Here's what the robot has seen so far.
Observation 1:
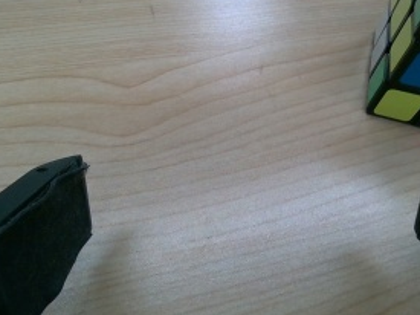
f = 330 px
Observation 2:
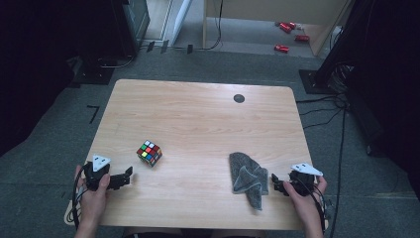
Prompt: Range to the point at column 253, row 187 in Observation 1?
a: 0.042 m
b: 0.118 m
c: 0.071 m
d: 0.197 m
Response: b

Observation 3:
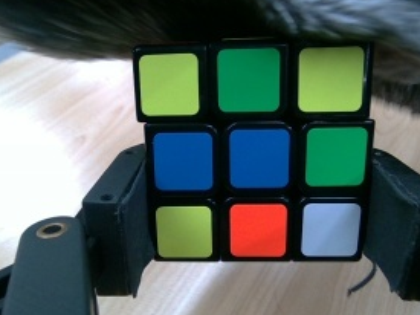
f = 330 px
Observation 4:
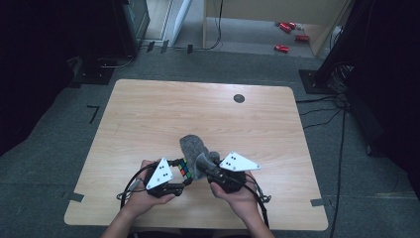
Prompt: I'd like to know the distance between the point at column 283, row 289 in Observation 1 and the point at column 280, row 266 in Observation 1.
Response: 0.007 m

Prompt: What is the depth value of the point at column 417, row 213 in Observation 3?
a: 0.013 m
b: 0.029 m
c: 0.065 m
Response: c

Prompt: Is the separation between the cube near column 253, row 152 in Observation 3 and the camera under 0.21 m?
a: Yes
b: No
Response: a

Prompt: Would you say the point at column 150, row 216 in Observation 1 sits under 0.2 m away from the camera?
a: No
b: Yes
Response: b

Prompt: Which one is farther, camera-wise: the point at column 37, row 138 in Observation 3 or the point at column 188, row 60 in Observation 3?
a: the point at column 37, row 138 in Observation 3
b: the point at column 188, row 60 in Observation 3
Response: a

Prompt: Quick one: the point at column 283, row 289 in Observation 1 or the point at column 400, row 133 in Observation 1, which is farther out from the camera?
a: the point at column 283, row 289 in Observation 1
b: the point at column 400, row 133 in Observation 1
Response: b

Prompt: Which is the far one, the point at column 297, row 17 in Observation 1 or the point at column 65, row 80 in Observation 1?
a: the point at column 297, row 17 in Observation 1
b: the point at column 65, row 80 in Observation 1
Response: a

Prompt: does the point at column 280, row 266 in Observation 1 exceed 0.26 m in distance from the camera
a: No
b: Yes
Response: a

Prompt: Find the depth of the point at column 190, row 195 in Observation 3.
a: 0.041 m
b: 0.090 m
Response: b

